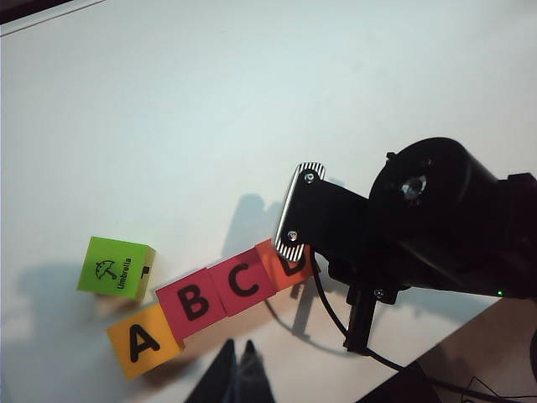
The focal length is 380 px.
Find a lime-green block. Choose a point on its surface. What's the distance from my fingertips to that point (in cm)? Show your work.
Where the fingertips would meet: pixel (238, 355), depth ≈ 9.5 cm
Lime-green block: pixel (117, 267), depth ≈ 35.6 cm
Forward = object depth - fingertip depth = 35.6 - 9.5 = 26.1 cm
Right of the fingertips ≈ -13.7 cm
Down from the fingertips ≈ 2.2 cm
Total distance = √(forward² + right² + down²) = √(26.1² + (-13.7)² + 2.2²) = 29.6 cm
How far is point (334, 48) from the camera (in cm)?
50.2
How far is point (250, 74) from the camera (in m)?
0.48
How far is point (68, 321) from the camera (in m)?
0.38
